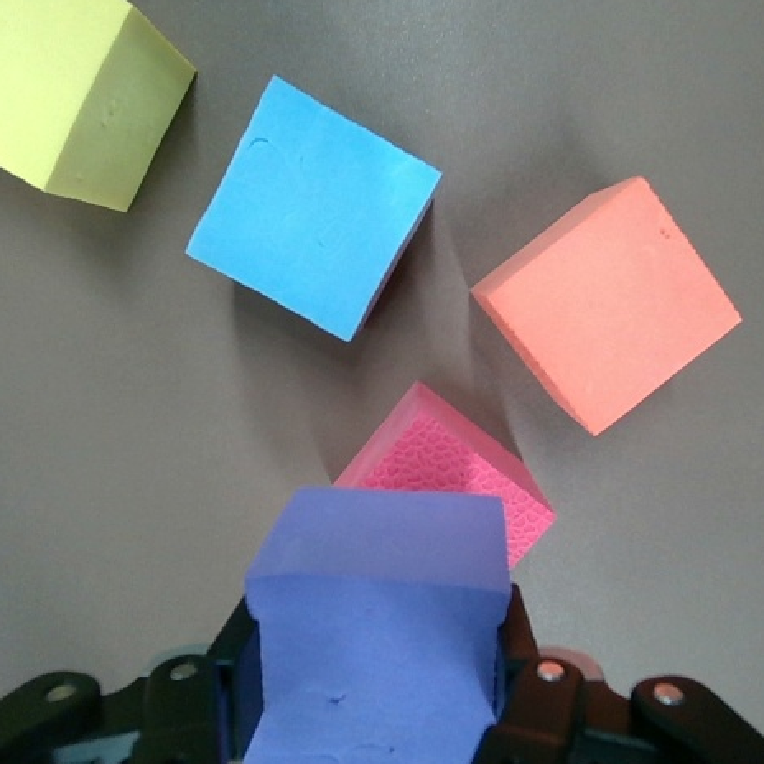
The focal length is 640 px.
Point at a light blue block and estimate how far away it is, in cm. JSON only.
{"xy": [316, 208], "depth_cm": 19.9}
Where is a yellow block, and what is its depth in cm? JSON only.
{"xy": [61, 86], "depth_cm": 18.9}
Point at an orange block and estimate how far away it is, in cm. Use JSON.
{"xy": [606, 303], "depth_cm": 20.6}
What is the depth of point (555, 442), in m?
0.276
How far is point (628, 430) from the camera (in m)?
0.276
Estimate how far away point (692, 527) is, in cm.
28.4
